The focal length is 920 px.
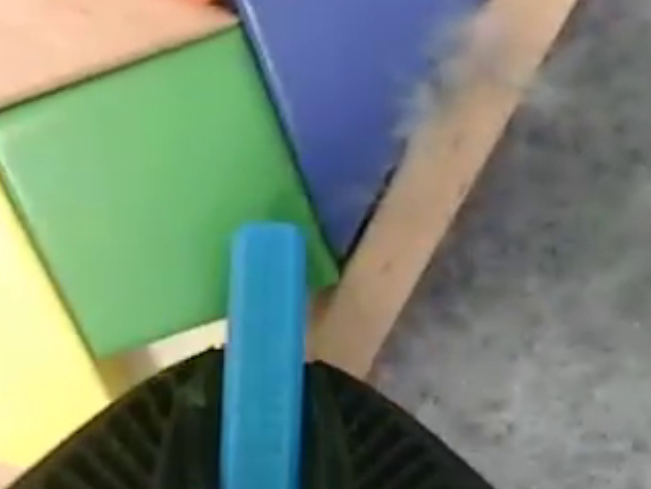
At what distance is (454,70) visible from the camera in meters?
0.113

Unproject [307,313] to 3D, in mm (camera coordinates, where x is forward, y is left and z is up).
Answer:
(126, 3, -9)

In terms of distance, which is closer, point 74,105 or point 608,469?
point 74,105

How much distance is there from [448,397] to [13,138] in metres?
0.072

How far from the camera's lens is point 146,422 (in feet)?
0.364

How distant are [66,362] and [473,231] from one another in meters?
0.060

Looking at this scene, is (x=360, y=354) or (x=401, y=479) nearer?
(x=401, y=479)

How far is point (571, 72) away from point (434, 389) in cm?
5.0

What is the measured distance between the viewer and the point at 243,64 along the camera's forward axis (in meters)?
0.113

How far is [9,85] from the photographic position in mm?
116

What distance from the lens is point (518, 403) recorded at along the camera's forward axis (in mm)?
140

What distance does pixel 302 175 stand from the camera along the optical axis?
11.9 centimetres

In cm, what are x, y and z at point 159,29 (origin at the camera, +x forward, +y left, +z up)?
(11.3, 2.0, 2.6)

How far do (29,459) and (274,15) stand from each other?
73 millimetres

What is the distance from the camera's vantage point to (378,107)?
0.115m

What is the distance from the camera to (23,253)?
0.124 metres

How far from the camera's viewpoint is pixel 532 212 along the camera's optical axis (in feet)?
0.422

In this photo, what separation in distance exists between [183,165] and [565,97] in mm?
51

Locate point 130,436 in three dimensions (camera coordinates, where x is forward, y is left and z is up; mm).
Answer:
(107, 23, -22)

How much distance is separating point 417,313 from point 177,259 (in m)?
0.036
